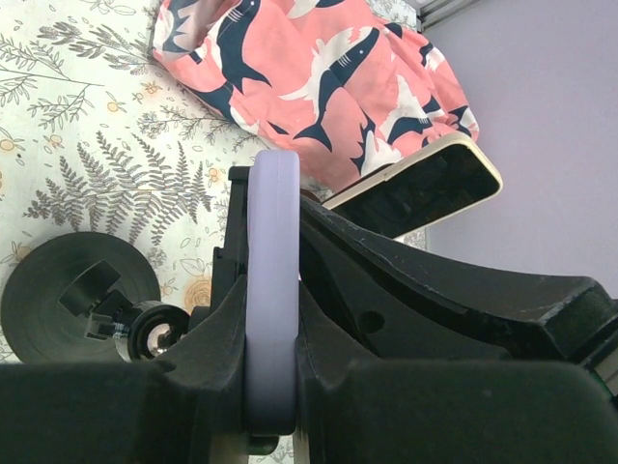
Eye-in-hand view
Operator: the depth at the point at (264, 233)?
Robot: About 0.100 m.
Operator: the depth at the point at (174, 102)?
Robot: About 0.382 m.
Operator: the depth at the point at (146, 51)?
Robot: About 0.368 m.
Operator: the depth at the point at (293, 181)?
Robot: About 0.106 m.
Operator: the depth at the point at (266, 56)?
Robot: About 0.410 m.
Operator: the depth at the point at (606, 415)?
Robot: About 0.034 m.
